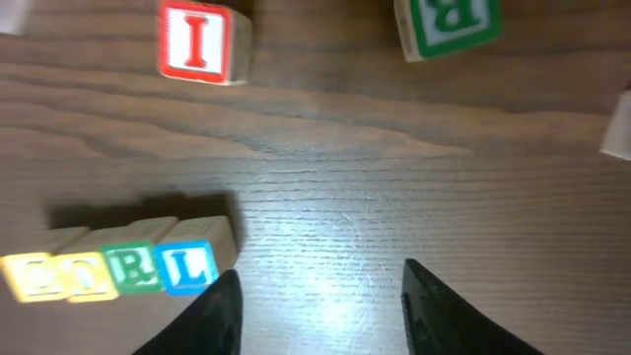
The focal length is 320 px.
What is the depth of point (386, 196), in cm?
17.4
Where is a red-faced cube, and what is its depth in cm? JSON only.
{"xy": [204, 30], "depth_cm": 12.8}
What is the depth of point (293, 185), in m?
0.177
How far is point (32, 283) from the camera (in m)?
0.176
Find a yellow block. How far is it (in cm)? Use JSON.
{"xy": [86, 279], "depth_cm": 17.2}
